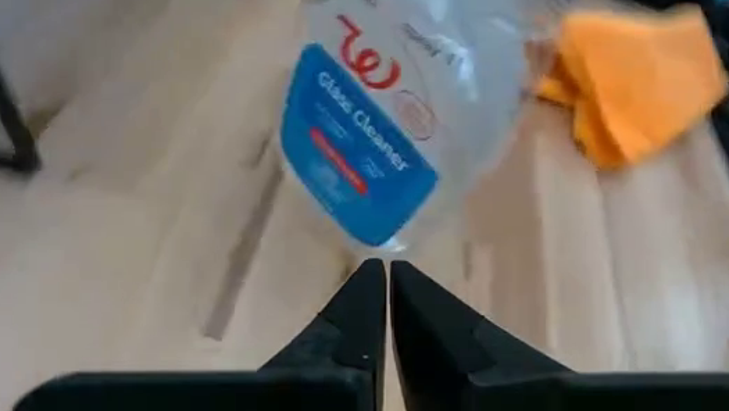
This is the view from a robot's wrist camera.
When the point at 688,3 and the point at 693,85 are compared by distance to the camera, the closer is the point at 693,85.
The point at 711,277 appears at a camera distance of 12.7 in.
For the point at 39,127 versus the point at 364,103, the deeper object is the point at 39,127.
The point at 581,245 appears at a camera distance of 12.1 in.
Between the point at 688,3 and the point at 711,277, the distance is 14.6 in.
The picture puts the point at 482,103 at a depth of 6.8 in.
